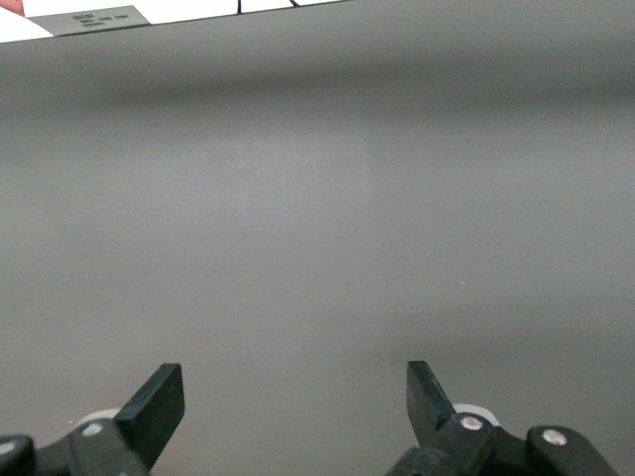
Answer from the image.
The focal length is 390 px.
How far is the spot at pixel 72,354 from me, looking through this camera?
about 67 cm
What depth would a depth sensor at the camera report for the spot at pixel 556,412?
about 63 cm
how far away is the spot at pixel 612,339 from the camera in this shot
about 62 cm
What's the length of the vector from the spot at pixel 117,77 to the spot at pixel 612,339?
about 92 cm
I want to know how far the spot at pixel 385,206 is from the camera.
about 63 cm
